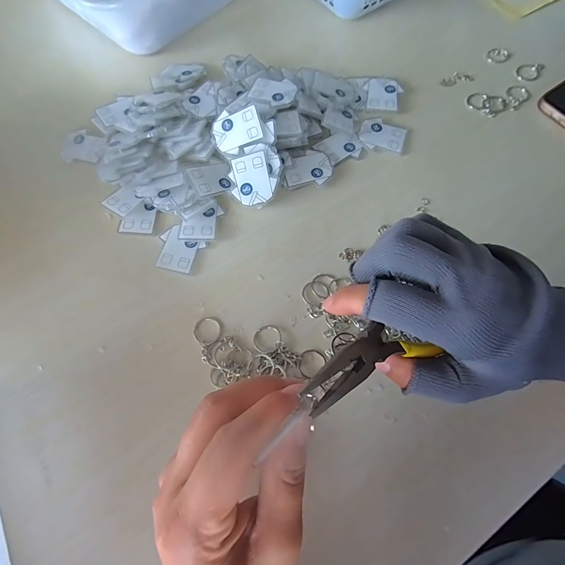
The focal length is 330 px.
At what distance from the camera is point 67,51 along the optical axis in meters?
0.549

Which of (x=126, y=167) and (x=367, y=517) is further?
(x=126, y=167)

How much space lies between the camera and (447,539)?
240 millimetres

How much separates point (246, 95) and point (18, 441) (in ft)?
1.253

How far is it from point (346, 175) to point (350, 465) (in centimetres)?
26.9

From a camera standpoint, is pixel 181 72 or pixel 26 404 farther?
pixel 181 72

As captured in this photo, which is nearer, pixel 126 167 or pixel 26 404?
pixel 26 404

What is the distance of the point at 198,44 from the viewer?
494mm

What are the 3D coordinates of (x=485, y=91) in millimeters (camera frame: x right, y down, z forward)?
(239, -224, 386)

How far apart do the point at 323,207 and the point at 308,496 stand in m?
0.249

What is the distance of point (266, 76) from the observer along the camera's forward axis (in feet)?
1.228

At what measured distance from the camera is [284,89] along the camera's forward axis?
1.158 ft

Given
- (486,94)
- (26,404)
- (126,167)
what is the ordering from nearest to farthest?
(26,404), (126,167), (486,94)

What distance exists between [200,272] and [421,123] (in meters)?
0.291

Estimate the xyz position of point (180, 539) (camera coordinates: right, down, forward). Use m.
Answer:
(-0.038, 0.096, 0.123)

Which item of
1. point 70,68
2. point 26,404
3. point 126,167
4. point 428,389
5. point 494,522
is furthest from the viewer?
point 70,68

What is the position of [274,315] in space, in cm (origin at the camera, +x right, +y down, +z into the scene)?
(-0.7, 3.0, 29.7)

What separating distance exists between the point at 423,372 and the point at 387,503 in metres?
0.137

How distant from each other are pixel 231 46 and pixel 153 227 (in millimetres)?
340

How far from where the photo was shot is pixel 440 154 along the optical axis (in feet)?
1.168

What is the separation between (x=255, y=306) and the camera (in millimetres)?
301

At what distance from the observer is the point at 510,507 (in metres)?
0.240

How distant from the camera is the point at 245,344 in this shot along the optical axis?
0.286 meters
